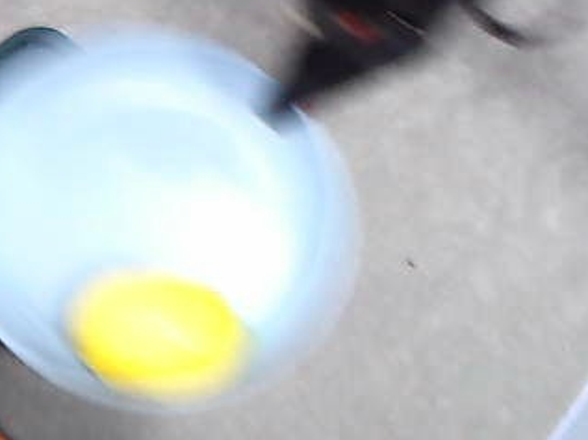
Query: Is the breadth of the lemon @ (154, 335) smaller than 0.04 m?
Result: no
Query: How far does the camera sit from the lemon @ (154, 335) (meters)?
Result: 0.325
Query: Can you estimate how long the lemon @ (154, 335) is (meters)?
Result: 0.073
